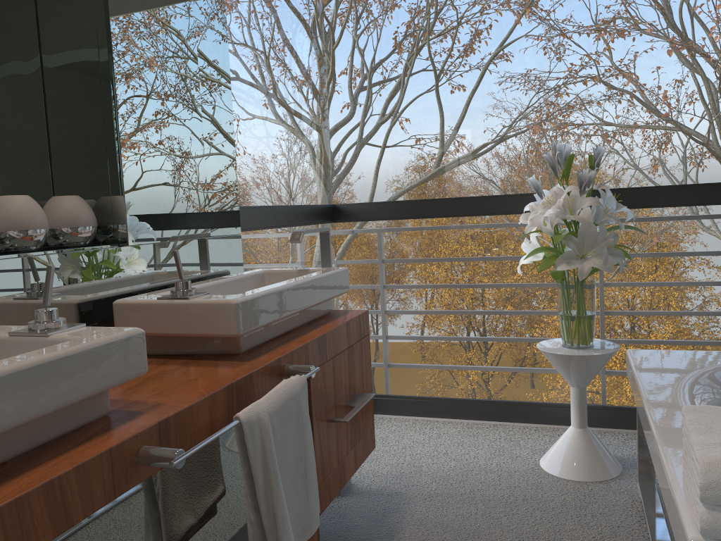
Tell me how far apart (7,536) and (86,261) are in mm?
866

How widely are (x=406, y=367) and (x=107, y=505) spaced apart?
21.3 feet

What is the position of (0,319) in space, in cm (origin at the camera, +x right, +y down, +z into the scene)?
(-75, 11, 130)

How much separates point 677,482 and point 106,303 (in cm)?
135

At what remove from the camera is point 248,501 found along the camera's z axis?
1.22 metres

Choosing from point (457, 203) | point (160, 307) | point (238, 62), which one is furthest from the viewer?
point (238, 62)

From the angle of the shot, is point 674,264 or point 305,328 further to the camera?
point 674,264

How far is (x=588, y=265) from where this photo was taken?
2199 millimetres

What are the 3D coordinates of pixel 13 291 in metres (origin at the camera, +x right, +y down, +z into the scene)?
(-0.74, 0.06, 1.33)

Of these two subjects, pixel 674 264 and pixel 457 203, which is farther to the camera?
pixel 674 264

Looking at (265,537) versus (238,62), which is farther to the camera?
(238,62)

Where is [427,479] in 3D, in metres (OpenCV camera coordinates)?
(0.26, 0.83, 2.41)

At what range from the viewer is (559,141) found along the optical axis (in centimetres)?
233

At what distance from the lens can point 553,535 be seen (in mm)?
1955

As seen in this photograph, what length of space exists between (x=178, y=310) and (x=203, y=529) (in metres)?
0.49

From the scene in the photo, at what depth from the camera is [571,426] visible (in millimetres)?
2447

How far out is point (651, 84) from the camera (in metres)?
4.30

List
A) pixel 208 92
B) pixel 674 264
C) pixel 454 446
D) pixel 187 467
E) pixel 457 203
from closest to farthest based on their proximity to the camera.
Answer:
pixel 187 467 < pixel 208 92 < pixel 454 446 < pixel 457 203 < pixel 674 264

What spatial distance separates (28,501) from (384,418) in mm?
2435

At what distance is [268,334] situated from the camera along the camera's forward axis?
1.66m

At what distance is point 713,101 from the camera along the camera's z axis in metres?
12.4

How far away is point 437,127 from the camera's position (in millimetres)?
5168

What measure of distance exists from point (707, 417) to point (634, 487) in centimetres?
126
